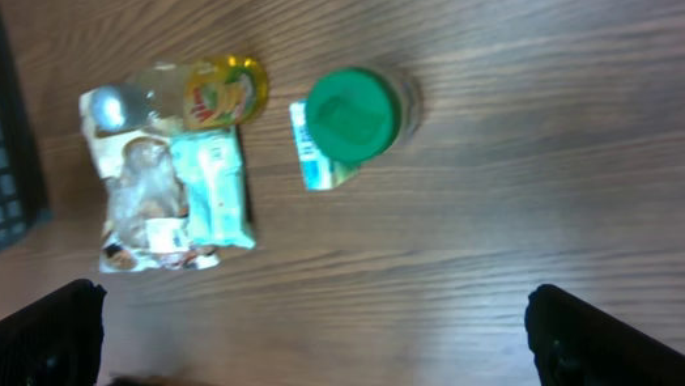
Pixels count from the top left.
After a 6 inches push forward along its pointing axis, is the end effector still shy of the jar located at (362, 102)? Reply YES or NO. YES.
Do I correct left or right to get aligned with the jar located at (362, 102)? right
